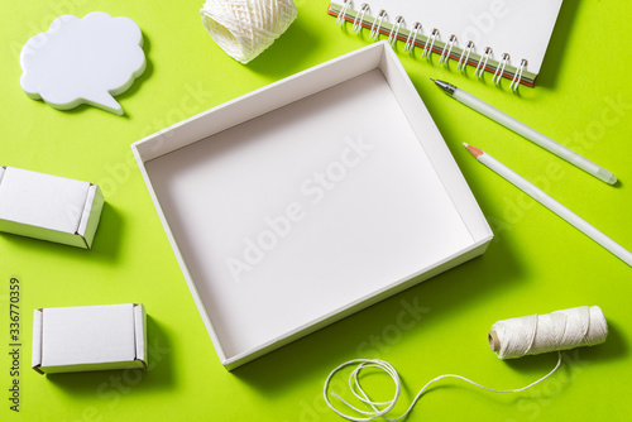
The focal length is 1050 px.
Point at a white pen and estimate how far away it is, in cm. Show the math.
Pixel: (527, 132)
Endpoints: (431, 78), (616, 182)
Span in the image = √((616 − 431)² + (182 − 78)²) = 212 px
Physical span ≈ 14.6 cm
Distance = focal length × physical span ÷ span in the image = 1050 × 14.6 ÷ 212 = 72.3 cm
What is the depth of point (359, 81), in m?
0.738
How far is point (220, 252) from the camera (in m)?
0.698
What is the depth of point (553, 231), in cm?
71.5
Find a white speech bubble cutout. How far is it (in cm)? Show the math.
Pixel: (82, 61)
Endpoints: (20, 78), (142, 46)
Span in the image = √((142 − 20)² + (78 − 46)²) = 126 px
Physical span ≈ 8.8 cm
Distance = focal length × physical span ÷ span in the image = 1050 × 8.8 ÷ 126 = 73.3 cm
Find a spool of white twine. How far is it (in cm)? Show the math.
Pixel: (549, 332)
Endpoints: (489, 341), (607, 322)
Span in the image = √((607 − 489)² + (341 − 322)²) = 120 px
Physical span ≈ 7.7 cm
Distance = focal length × physical span ÷ span in the image = 1050 × 7.7 ÷ 120 = 67.4 cm
